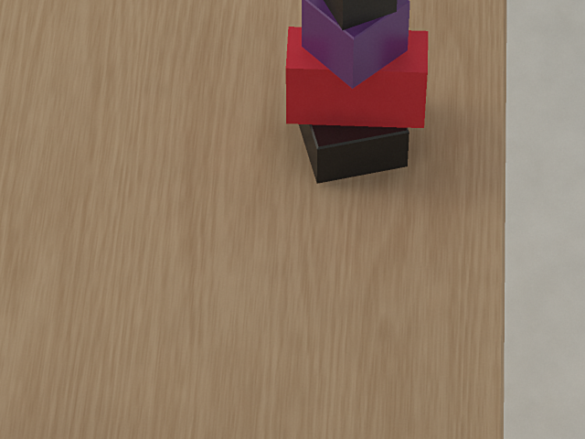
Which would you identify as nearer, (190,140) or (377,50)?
(377,50)

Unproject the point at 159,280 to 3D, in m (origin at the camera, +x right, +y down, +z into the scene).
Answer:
(-0.077, 0.035, 1.366)

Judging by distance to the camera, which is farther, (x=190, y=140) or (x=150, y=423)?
(x=190, y=140)

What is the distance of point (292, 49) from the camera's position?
1362 millimetres

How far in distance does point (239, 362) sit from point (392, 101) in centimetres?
17.9

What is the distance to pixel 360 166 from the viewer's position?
1405 millimetres

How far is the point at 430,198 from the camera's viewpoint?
1402mm

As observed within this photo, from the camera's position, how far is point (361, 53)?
132.4 centimetres

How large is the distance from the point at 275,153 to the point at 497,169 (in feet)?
0.442

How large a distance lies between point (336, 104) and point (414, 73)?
5.4cm

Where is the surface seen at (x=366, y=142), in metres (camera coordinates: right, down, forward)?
(0.043, -0.046, 1.387)

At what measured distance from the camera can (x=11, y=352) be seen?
4.383 feet

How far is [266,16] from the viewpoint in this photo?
1.492m

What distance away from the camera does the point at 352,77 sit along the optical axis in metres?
1.335

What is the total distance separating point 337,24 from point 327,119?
0.290 feet

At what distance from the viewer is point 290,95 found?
1.372 meters

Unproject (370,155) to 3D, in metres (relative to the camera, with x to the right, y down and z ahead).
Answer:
(0.047, -0.038, 1.399)

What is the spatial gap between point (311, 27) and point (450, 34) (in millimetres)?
167

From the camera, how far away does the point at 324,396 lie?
4.321 ft

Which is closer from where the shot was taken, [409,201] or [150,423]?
[150,423]

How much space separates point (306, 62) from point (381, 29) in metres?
0.055
